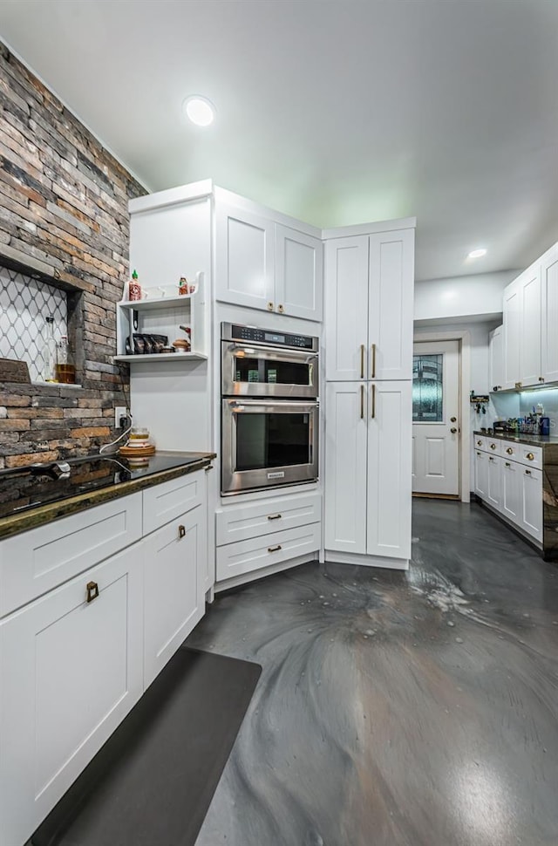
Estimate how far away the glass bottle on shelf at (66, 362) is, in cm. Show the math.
Edge pixels: (65, 334), (65, 384)
True size ≈ 27.1 cm
Apparent size = 384 − 334 = 50 px
Focal length ≈ 330 px
Distance from the camera = focal length × true size / apparent size = 330 × 27.1 / 50 = 178.9 cm
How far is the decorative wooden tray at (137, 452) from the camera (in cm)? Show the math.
Edge pixels: (119, 453), (156, 450)
True size ≈ 20.2 cm
Apparent size = √((156 − 119)² + (453 − 450)²) = 37 px
Distance from the camera = focal length × true size / apparent size = 330 × 20.2 / 37 = 180.2 cm
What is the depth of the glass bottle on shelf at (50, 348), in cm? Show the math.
Edge pixels: (50, 314), (49, 382)
True size ≈ 35.4 cm
Apparent size = √((50 − 49)² + (382 − 314)²) = 68 px
Distance from the camera = focal length × true size / apparent size = 330 × 35.4 / 68 = 171.8 cm
